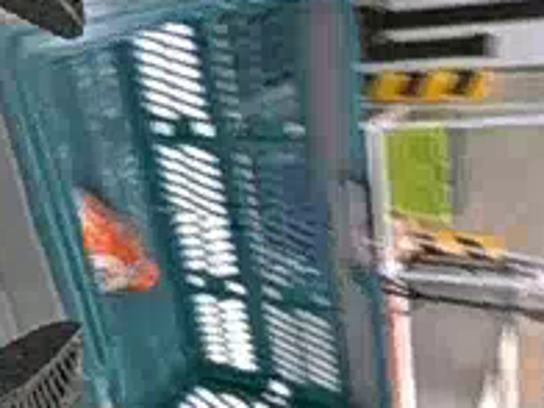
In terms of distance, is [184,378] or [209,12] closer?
[209,12]

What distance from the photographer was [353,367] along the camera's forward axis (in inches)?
23.28

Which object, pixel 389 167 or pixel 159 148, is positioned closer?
pixel 159 148

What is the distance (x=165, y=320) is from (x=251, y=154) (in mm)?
230

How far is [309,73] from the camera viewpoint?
0.488 m

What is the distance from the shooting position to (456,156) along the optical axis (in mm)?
1994

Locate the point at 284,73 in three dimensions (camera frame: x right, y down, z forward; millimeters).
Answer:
(12, -110, 501)

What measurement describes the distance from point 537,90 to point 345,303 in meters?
1.745

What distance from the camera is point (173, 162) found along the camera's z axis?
610 millimetres

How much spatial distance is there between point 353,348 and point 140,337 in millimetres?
223

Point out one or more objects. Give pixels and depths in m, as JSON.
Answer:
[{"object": "orange bottle", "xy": [115, 248], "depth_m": 0.565}, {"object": "basket", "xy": [340, 192], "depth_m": 0.520}]

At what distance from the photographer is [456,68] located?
2.134m

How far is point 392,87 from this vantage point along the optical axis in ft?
7.373

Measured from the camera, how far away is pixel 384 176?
6.657 ft

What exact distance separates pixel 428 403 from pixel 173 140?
384.3cm

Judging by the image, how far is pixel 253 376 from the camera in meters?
0.674

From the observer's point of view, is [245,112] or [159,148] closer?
[245,112]

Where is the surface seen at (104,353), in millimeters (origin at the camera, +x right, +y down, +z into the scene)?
(-74, 67, 277)
